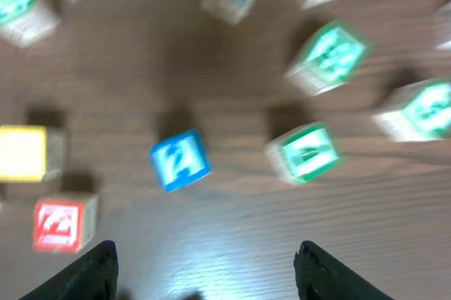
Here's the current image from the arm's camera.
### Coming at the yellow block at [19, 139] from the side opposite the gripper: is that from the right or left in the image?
left

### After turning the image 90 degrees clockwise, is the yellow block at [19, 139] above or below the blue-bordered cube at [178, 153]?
above

